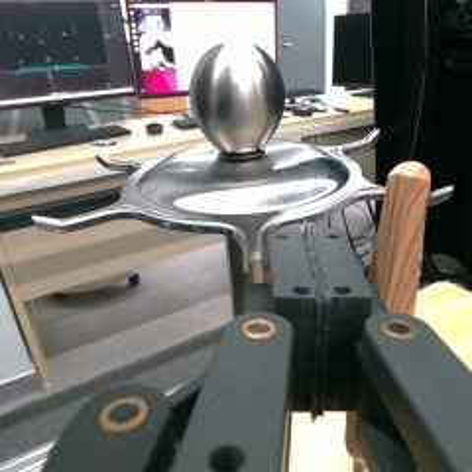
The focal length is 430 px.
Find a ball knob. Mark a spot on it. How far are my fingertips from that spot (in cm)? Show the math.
Where the fingertips would meet: at (298, 260), depth ≈ 11.2 cm
Ball knob: at (236, 83), depth ≈ 13.7 cm
Ahead = object depth - fingertip depth = 13.7 - 11.2 = 2.5 cm
Right of the fingertips ≈ -1.7 cm
Down from the fingertips ≈ -5.6 cm
Total distance = √(ahead² + right² + down²) = √(2.5² + (-1.7)² + (-5.6)²) = 6.4 cm
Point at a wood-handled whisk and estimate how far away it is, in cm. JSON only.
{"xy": [400, 236], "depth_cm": 13.9}
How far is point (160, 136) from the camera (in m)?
1.496
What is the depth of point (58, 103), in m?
1.528
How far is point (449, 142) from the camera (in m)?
1.579
